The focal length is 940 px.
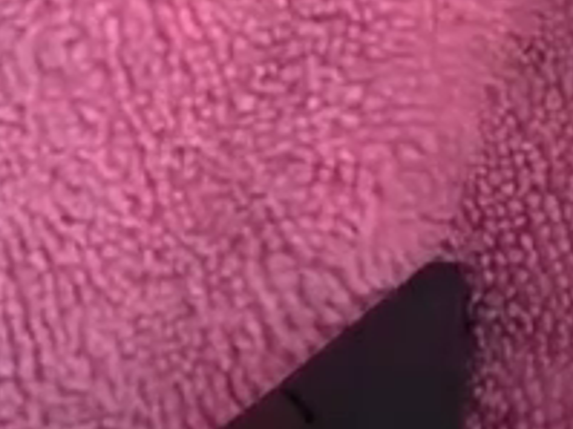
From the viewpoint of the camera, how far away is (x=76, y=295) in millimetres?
118

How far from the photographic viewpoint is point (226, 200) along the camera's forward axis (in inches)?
4.56

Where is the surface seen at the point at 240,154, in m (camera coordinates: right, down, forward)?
(-0.005, -0.007, 0.116)

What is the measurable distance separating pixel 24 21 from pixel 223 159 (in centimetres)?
3.0

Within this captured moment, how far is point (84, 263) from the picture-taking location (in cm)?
11.8

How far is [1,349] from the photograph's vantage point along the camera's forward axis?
0.391 ft

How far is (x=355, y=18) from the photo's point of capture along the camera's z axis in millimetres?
116

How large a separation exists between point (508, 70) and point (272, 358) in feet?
0.143

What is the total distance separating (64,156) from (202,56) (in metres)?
0.020

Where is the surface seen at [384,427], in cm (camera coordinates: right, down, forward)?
(0.7, 1.5, 6.8)

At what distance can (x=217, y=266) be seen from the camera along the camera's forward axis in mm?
115

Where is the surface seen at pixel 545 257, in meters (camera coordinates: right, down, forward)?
(0.030, 0.005, 0.106)

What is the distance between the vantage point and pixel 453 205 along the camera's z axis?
0.110 metres

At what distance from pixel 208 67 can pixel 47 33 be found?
2.0cm

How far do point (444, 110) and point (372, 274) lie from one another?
0.021 metres

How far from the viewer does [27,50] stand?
0.403 ft

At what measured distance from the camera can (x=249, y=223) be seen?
115 millimetres
